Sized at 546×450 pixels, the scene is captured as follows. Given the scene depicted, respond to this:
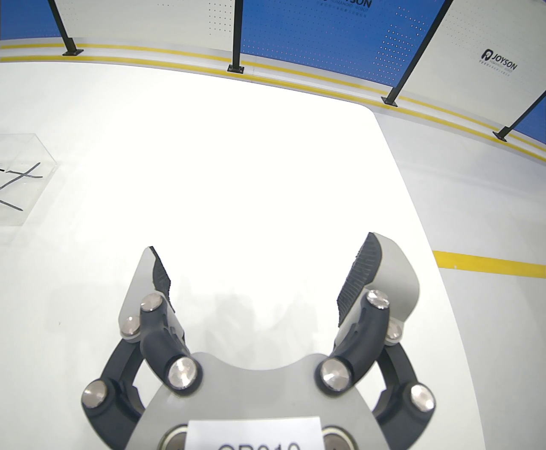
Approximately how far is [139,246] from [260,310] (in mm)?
131

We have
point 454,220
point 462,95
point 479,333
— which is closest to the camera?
point 479,333

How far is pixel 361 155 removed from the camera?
1.126 feet

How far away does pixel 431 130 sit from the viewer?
189.5 centimetres

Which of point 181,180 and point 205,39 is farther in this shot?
point 205,39

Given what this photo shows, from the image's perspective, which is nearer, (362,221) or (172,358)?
(172,358)

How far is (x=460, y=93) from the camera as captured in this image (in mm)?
1874

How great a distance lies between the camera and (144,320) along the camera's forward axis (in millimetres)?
73

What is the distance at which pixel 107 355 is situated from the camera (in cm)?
15.0

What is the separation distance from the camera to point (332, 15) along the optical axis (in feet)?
4.815

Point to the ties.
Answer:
[24, 174]

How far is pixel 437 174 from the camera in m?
1.491

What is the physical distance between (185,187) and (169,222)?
51mm

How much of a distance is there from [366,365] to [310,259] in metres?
0.161

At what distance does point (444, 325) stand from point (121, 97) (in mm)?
533

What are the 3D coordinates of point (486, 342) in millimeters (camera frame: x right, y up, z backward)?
(970, -548, -840)

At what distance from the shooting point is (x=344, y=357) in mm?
63

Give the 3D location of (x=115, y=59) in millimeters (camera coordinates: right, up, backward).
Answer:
(-1084, 1147, -1432)

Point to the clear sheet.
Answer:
(39, 145)
